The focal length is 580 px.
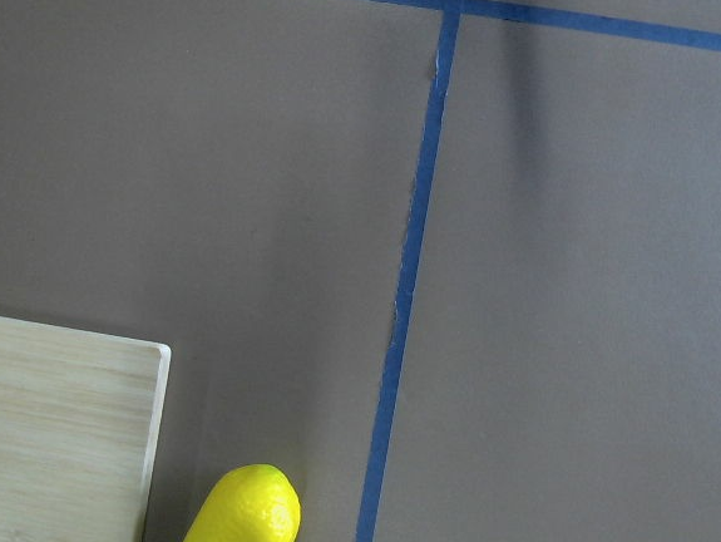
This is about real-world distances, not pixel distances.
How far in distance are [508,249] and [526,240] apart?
1.1 cm

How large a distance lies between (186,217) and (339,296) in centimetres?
10.3

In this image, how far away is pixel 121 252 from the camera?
13.61 inches

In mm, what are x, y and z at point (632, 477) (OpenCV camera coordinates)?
(157, 119, 337)

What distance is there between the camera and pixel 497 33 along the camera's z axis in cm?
34.6

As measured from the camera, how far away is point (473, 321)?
13.43 inches

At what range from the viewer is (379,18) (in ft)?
1.141

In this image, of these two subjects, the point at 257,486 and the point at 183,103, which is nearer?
the point at 257,486

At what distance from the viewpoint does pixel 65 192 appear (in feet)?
1.140

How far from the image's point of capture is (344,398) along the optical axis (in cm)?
34.1

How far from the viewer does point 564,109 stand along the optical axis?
344 millimetres

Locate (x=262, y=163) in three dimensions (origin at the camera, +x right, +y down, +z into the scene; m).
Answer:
(-0.059, -0.064, 0.346)

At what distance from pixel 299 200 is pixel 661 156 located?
21.4 centimetres

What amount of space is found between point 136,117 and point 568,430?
0.317 metres

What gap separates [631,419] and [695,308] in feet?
0.245

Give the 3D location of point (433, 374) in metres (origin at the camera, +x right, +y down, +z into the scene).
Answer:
(0.042, 0.061, 0.340)

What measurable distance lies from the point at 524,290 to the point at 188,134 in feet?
0.723

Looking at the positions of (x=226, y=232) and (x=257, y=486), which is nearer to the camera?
(x=257, y=486)

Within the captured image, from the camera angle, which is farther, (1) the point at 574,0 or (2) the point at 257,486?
(1) the point at 574,0

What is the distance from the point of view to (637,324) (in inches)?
13.38

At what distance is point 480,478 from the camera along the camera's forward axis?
0.338 m
